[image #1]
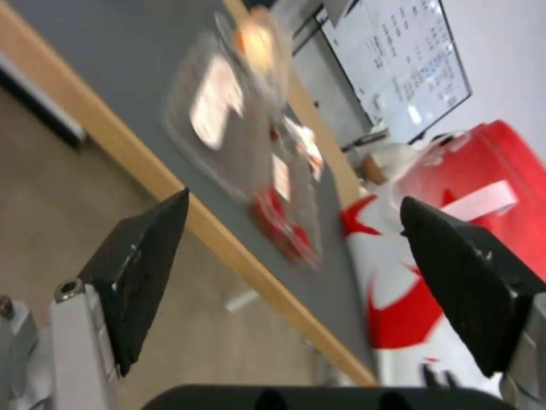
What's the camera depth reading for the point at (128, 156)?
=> Around 0.211 meters
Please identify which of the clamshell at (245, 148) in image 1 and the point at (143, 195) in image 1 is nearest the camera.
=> The clamshell at (245, 148) in image 1
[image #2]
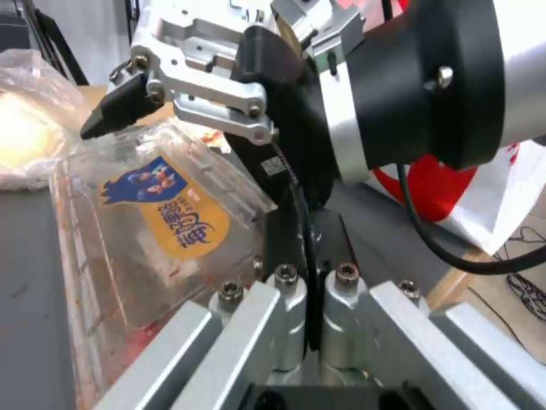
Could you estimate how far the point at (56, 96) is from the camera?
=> Around 0.259 meters
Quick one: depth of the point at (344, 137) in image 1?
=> Around 3.821 meters
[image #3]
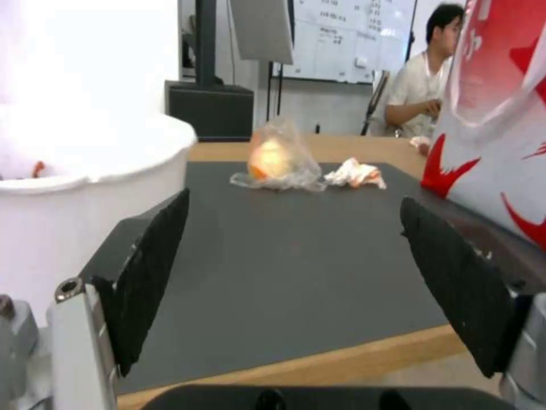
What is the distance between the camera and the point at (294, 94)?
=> Around 3.375 meters
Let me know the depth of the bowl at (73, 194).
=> Around 0.164 meters
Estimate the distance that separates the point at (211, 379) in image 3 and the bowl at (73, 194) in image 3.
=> Around 0.122 meters
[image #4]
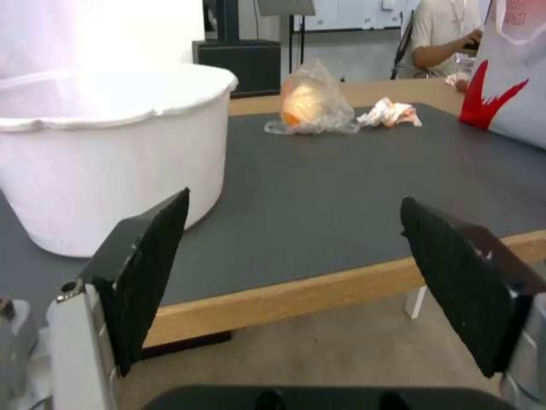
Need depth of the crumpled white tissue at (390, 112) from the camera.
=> Around 0.492 meters
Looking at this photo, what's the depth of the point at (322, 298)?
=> Around 0.222 meters
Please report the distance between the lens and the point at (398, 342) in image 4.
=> Around 1.134 meters
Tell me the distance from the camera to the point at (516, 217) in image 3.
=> Around 0.381 meters
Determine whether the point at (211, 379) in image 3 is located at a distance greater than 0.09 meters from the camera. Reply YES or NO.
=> YES
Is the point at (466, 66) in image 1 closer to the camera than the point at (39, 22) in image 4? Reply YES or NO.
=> NO
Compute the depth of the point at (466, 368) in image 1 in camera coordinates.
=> Around 0.372 meters
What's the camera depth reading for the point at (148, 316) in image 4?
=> Around 0.094 meters
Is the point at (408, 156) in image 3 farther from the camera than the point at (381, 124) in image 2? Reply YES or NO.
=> YES
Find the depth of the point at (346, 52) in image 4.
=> Around 3.349 meters
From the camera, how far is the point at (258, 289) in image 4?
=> Around 0.208 meters
